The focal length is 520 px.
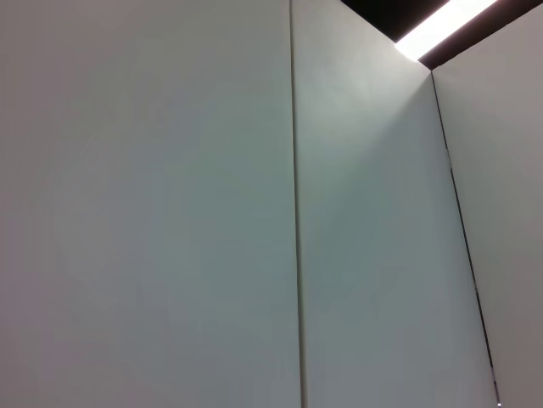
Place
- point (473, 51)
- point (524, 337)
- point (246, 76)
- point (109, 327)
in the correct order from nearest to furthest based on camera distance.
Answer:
point (109, 327) → point (246, 76) → point (524, 337) → point (473, 51)

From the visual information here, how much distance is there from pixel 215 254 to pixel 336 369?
0.625 ft

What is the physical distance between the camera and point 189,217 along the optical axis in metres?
0.520

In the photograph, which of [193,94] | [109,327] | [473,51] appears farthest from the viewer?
[473,51]

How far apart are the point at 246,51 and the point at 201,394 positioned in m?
0.443

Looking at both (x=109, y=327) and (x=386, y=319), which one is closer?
(x=109, y=327)

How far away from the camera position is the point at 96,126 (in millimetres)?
489

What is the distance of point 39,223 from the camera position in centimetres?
42.1

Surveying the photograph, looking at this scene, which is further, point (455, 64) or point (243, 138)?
point (455, 64)

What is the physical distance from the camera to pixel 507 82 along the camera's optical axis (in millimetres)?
937

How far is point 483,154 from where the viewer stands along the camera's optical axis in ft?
3.041

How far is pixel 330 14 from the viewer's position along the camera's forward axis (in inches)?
35.37

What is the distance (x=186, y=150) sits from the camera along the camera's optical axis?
1.810 feet

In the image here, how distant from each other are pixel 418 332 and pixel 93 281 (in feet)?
1.491

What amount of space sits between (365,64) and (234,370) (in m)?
0.619

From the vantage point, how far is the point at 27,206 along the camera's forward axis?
42.0cm

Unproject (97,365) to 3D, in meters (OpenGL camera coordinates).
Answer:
(-0.132, -0.125, -0.410)

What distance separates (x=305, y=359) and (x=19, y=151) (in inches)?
13.43

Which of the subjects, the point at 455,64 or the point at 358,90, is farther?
the point at 455,64

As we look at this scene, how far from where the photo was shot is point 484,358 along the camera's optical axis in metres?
0.790

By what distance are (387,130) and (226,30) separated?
1.093 ft

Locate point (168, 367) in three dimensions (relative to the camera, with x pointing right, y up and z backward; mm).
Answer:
(-84, -139, -447)

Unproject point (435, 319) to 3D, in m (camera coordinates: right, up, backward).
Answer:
(0.242, -0.161, -0.742)
